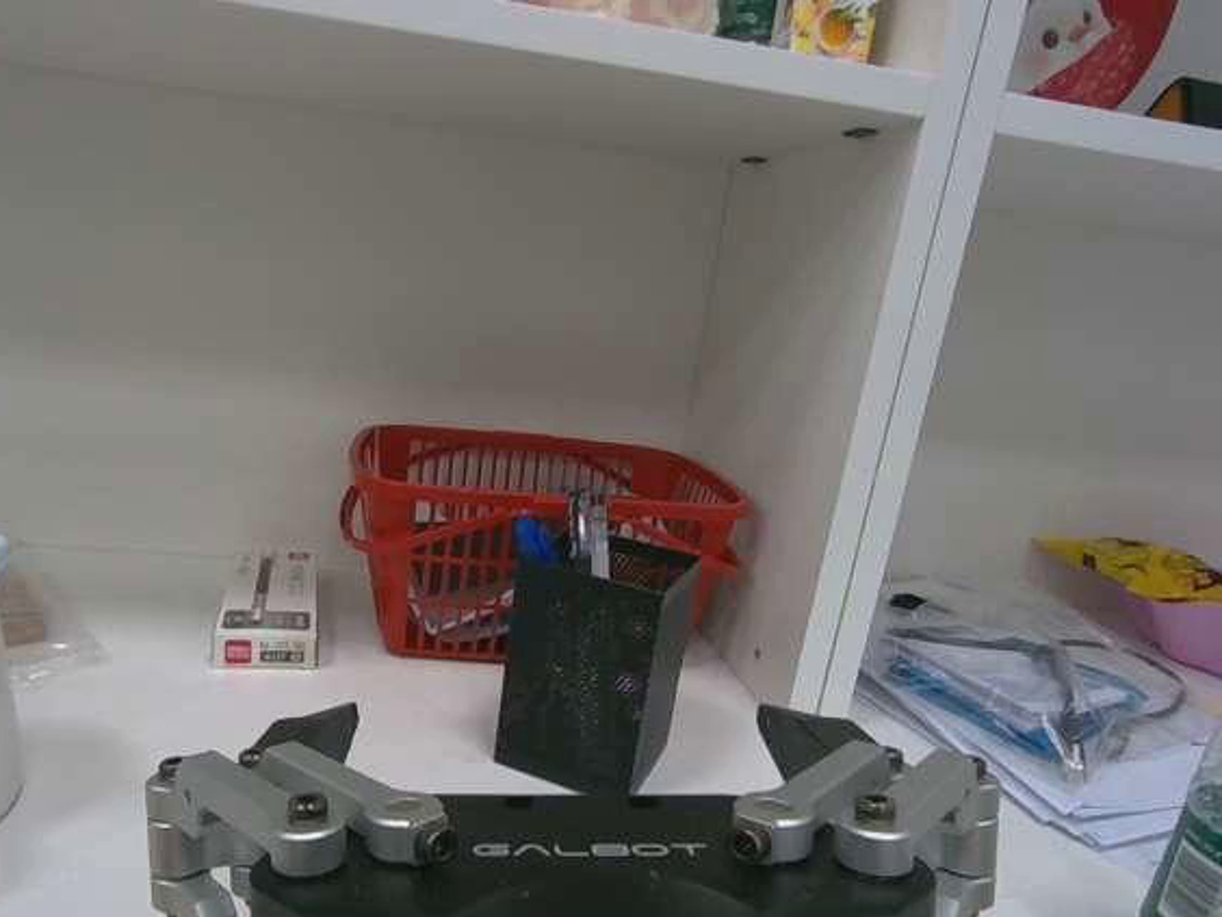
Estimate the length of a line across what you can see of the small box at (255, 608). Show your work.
Physical span ≈ 5.5 cm
Endpoints: (222, 608), (315, 608)
Span in pixels = 315 − 222 = 93 px
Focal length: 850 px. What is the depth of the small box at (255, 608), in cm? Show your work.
Depth = focal length × physical span ÷ span in pixels = 850 × 5.5 ÷ 93 = 50.3 cm
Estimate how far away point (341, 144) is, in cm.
57.1
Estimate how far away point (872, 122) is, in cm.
41.4
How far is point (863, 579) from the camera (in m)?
0.464
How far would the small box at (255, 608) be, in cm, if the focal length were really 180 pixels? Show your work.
Depth = focal length × physical span ÷ span in pixels = 180 × 5.5 ÷ 93 = 10.6 cm
